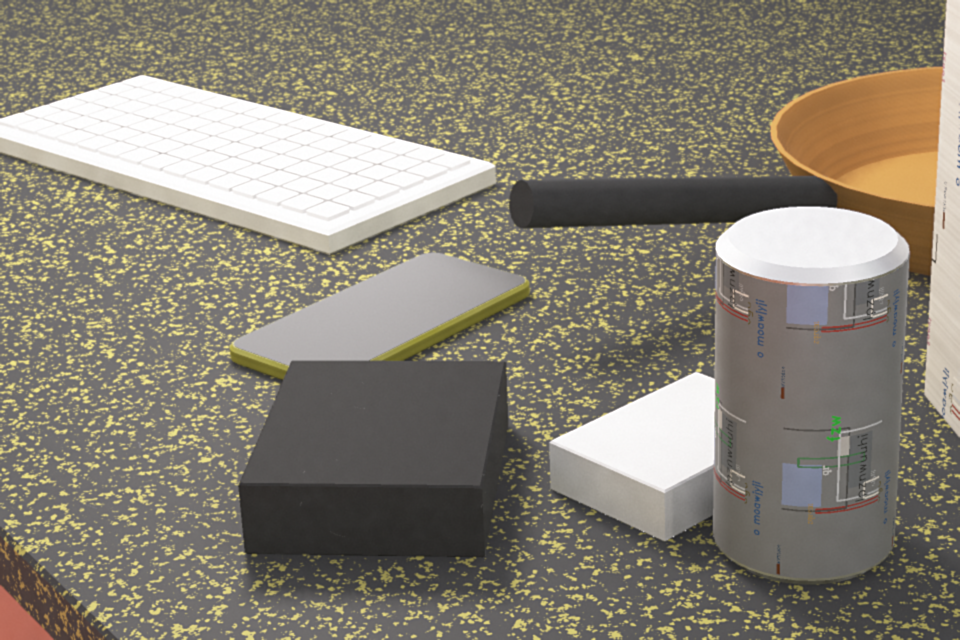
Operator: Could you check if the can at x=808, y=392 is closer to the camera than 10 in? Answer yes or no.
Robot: No
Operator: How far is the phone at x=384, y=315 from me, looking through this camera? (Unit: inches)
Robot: 36.5 in
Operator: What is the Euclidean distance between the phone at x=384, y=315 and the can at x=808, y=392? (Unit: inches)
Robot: 11.7 in
